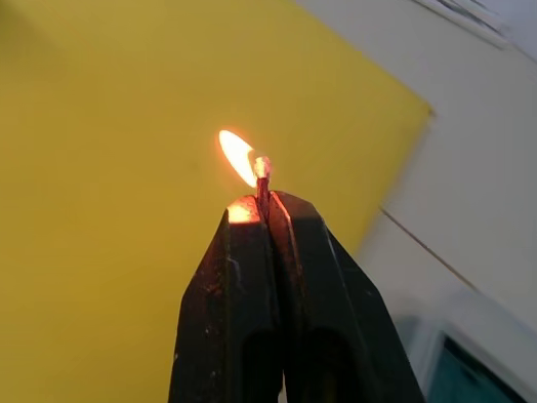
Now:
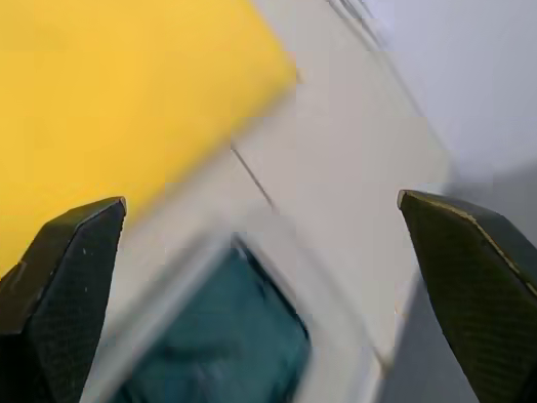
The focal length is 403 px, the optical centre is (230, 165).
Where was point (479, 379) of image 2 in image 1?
on the gripper
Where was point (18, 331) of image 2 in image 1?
on the gripper
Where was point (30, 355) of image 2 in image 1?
on the gripper
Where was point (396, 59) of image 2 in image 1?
out of view
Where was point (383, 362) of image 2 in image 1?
out of view
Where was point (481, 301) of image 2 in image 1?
on the gripper
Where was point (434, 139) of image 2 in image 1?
out of view
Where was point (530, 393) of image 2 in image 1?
on the gripper
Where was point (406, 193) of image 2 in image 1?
on the gripper
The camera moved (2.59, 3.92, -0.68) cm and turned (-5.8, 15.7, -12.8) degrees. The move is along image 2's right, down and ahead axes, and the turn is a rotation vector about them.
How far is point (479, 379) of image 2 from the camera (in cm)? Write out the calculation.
Same point in image 1: it moves with the camera, so can't triangulate
Depth ≈ 7.3 cm
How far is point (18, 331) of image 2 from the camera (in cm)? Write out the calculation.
Same point in image 1: it moves with the camera, so can't triangulate
Depth ≈ 5.6 cm
